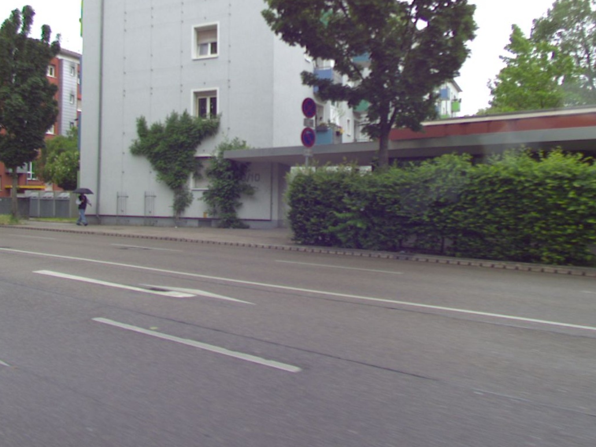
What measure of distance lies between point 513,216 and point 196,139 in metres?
14.9

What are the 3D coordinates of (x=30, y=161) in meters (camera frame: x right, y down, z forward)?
(-13.02, -2.94, 27.01)

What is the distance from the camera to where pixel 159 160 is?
24937 millimetres

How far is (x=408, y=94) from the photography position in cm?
1708

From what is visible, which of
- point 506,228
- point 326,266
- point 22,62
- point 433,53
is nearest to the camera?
point 326,266

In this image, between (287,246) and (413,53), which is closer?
(413,53)

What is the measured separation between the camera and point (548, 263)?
41.8 feet

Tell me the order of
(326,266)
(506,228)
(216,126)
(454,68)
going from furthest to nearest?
(216,126) → (454,68) → (506,228) → (326,266)

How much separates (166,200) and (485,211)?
50.8 ft

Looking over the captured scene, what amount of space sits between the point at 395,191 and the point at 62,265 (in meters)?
7.94

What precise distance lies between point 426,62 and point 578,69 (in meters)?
25.1

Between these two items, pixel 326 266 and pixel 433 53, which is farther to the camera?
pixel 433 53

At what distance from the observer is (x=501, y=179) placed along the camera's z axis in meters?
13.1

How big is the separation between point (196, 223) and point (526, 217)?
15.0 m

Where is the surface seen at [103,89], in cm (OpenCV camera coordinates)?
(-916, -614, 2621)

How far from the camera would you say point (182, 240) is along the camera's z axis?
62.2 feet

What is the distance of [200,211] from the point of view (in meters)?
24.4

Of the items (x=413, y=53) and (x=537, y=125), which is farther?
(x=537, y=125)

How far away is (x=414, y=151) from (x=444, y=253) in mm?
3950

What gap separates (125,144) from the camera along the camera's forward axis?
25.9 metres

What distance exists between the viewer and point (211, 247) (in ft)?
56.6

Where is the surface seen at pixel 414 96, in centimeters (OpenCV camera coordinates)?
(306, -328, 1538)

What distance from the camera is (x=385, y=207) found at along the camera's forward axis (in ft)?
48.3
